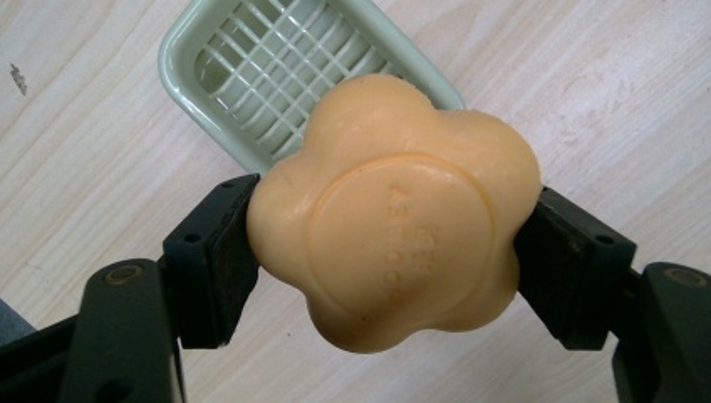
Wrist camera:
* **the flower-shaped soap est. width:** 64 mm
